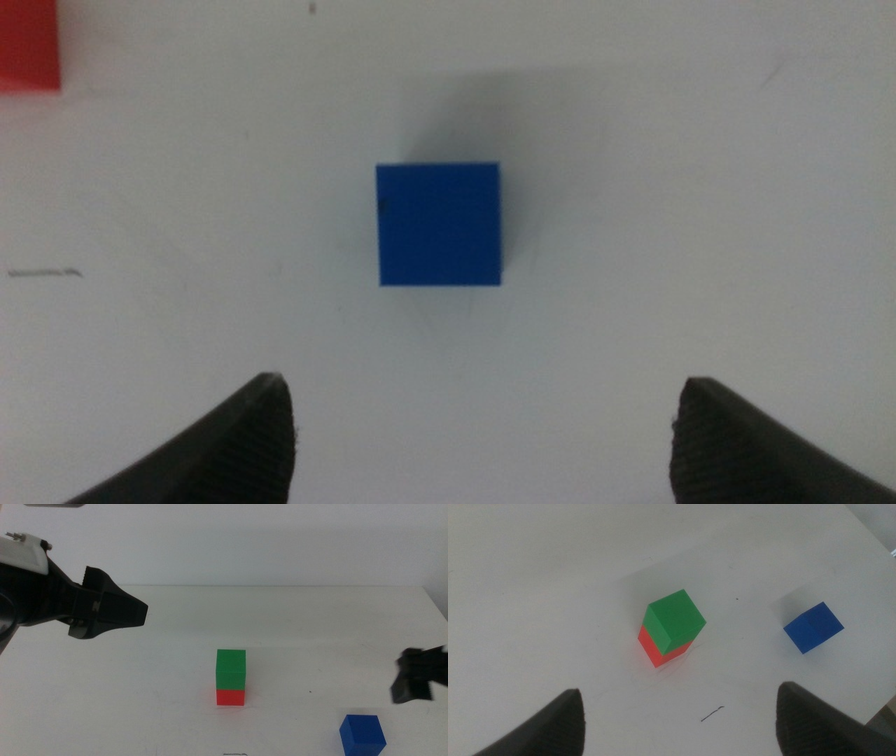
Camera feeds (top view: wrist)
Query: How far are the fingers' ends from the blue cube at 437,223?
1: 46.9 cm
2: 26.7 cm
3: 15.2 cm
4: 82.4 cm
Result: 3: 15.2 cm
